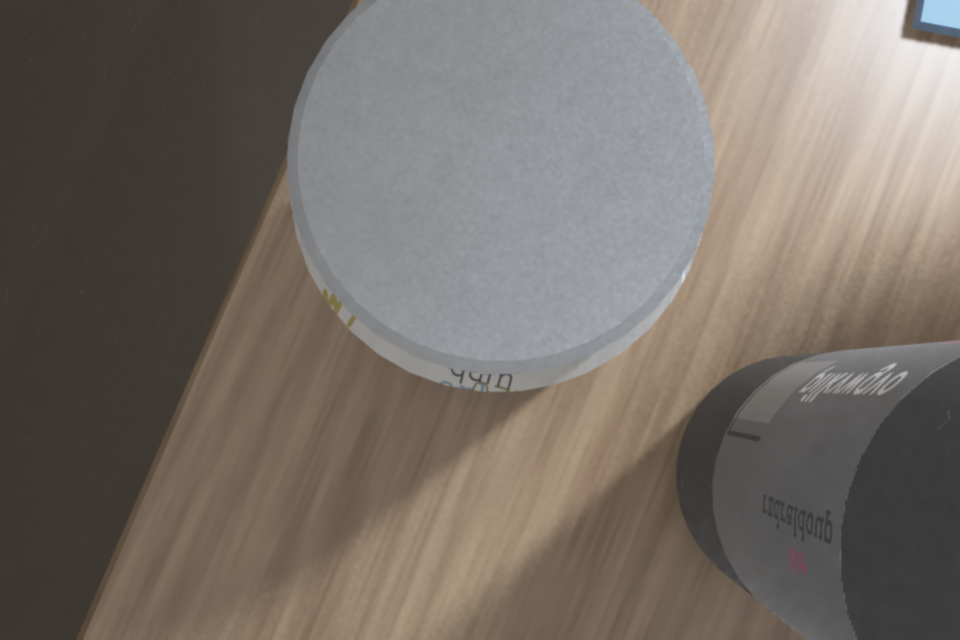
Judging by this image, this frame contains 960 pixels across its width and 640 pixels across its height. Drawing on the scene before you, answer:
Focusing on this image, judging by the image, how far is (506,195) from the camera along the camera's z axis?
0.157 meters

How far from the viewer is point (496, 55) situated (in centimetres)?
15.8

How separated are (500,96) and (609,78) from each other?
17 mm

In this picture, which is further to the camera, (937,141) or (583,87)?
(937,141)

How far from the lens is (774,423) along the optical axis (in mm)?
182

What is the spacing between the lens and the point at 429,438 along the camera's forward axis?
251mm

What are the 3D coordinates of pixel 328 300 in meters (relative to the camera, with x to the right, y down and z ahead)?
(-0.026, -0.003, 0.175)

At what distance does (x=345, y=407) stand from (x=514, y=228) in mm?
109

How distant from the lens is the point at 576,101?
0.158 meters

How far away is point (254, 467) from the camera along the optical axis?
251 mm

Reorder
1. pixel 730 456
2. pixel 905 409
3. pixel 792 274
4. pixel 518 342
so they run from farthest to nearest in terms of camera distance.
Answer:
pixel 792 274, pixel 730 456, pixel 518 342, pixel 905 409

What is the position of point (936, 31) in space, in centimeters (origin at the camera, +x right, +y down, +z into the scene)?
(11.5, -7.3, 25.6)

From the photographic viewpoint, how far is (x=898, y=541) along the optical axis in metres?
0.118

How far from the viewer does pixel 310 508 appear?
0.250 metres

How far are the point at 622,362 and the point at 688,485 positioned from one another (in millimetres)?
35

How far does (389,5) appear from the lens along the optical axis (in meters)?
0.159

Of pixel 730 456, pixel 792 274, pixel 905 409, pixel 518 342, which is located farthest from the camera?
pixel 792 274

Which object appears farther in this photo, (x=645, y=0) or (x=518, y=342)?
(x=645, y=0)

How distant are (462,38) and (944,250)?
155 millimetres

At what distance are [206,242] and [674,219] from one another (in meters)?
0.669

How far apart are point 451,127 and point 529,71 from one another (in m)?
0.015

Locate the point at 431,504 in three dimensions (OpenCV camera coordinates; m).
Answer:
(-0.012, 0.046, 0.250)

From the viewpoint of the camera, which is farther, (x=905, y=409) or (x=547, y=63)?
(x=547, y=63)
